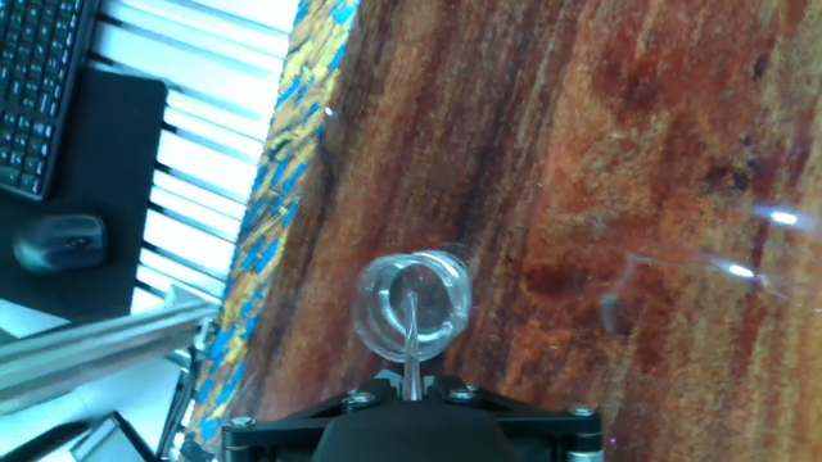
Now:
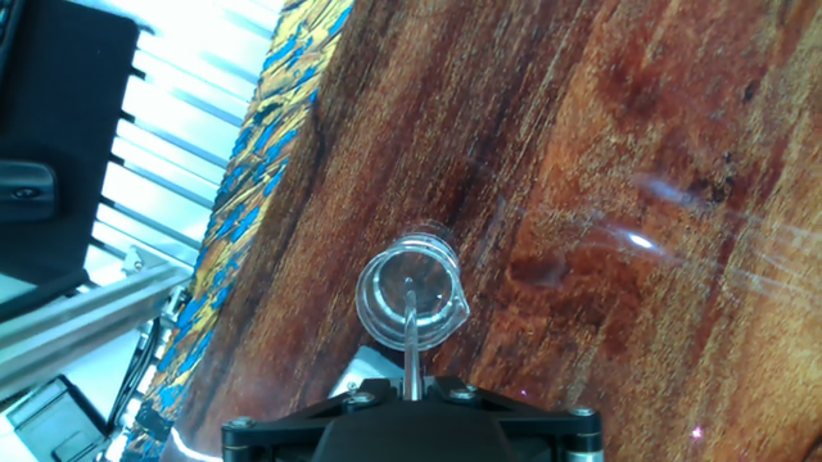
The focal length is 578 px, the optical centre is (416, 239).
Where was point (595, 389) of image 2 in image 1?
[633, 406]
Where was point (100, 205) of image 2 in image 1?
[143, 250]
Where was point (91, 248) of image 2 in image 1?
[137, 290]
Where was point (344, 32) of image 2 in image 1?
[341, 67]
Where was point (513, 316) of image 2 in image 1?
[534, 330]
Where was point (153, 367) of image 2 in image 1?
[192, 400]
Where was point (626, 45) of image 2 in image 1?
[615, 39]
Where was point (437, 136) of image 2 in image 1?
[435, 152]
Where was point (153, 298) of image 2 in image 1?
[179, 326]
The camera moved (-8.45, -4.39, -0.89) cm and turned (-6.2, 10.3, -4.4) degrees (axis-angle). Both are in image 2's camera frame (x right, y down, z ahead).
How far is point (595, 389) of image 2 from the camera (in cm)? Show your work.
Same point in image 1: (633, 406)
Lens distortion: small
Corrected for the turn = (633, 406) rotated by (6.2, -10.3, 4.4) degrees = (507, 345)
Disparity in x = 507 - 595 = -88 px
Pixels from centre = 507 - 416 = 91 px
Depth = (focal length * move right - pixels from centre * move ahead) / disparity = (578 * (-8.45) - 91 * (-0.89)) / (-88) = (-4884.1 - (-80.99)) / (-88) = -4803.11 / (-88) = 54.6 cm
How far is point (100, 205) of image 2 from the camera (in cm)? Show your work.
Same point in image 1: (143, 250)
Lens distortion: small
Corrected for the turn = (143, 250) rotated by (6.2, -10.3, 4.4) degrees = (3, 157)
Disparity in x = 3 - 100 = -97 px
Pixels from centre = 3 - 416 = -413 px
Depth = (focal length * move right - pixels from centre * move ahead) / disparity = (578 * (-8.45) - (-413) * (-0.89)) / (-97) = (-4884.1 - 367.57) / (-97) = -5251.67 / (-97) = 54.1 cm
